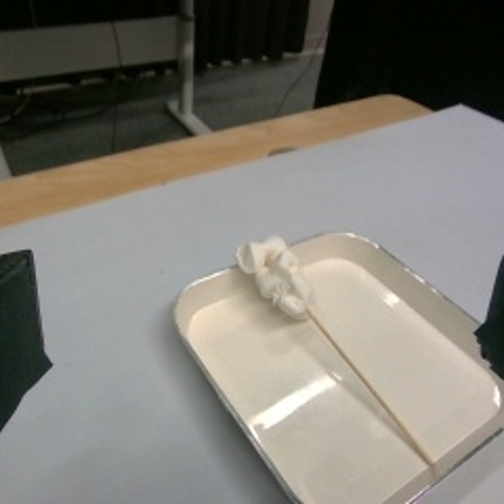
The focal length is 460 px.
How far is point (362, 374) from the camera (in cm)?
24.2
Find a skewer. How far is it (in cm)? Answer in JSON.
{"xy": [362, 376], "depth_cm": 23.8}
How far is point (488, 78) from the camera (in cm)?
86.3
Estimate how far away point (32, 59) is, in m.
1.500
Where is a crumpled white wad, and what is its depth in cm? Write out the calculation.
Pixel: (274, 276)
Endpoints: (252, 241), (305, 310)
Size in the image = √((305 - 252)² + (310 - 241)²) = 87 px
Actual size ≈ 5.0 cm
Distance = focal length × actual size / size in the image = 460 × 5.0 / 87 = 26.4 cm
